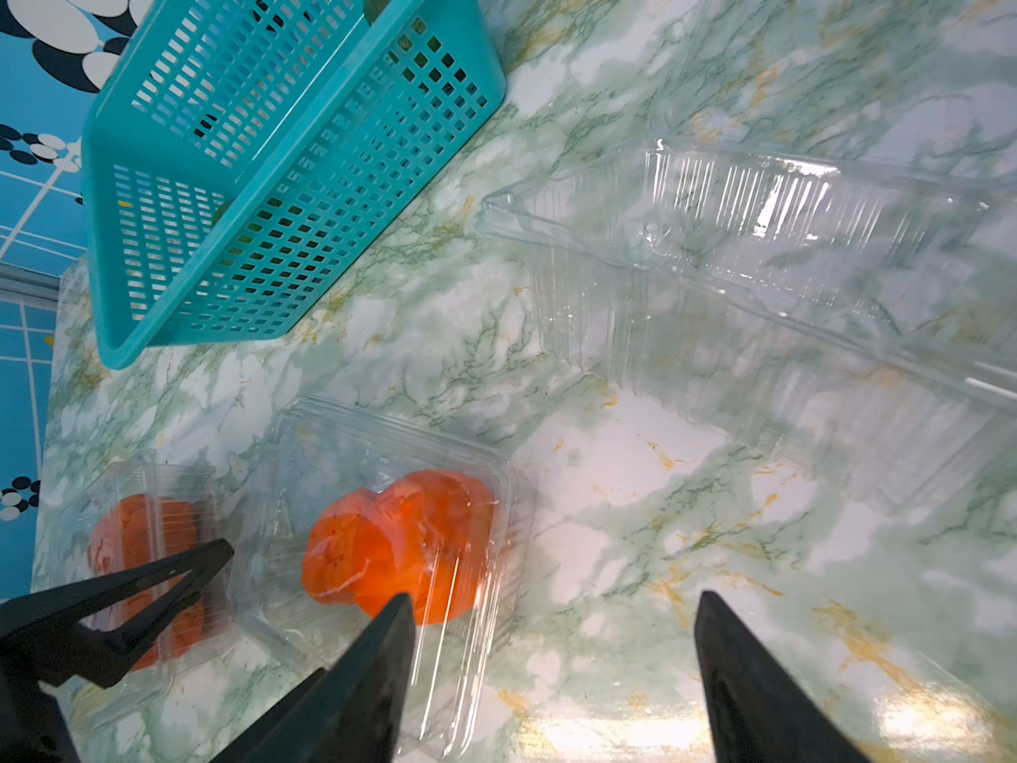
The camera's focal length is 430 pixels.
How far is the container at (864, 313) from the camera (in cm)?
19.4
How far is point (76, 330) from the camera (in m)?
0.561
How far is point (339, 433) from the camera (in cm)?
31.9
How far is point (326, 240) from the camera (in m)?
0.310
